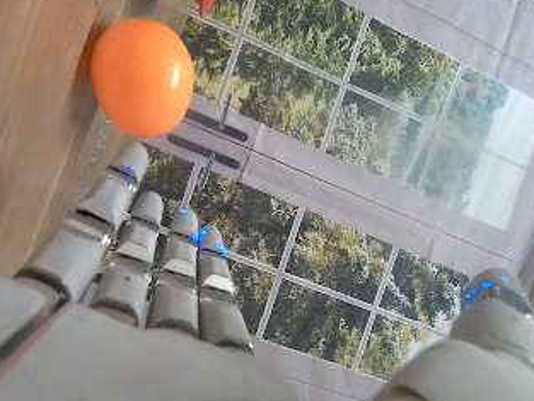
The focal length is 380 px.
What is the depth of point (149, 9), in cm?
38.0
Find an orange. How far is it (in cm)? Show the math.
Position in the image: (144, 67)
Edge pixels: (92, 78), (193, 78)
Size in pixels = 193 - 92 = 101 px
Real size: about 6.9 cm
Distance = focal length * real size / size in pixels = 380 * 6.9 / 101 = 26.0 cm
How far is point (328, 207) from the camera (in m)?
0.706
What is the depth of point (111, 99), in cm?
26.7
